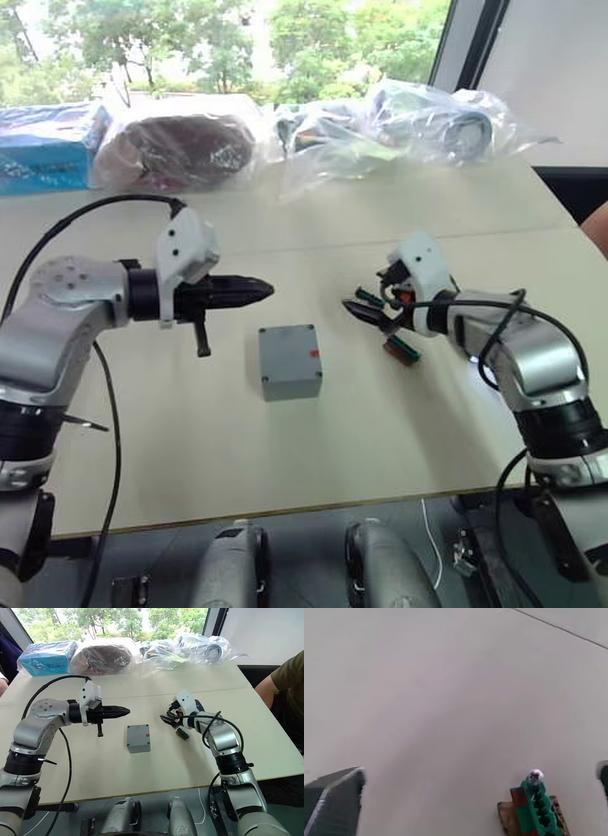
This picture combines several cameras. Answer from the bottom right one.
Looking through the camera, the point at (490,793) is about 6 in away.
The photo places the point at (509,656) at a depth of 8 in.
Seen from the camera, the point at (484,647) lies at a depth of 8 in.
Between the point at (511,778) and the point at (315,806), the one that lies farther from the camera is the point at (511,778).
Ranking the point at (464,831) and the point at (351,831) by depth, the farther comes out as the point at (464,831).
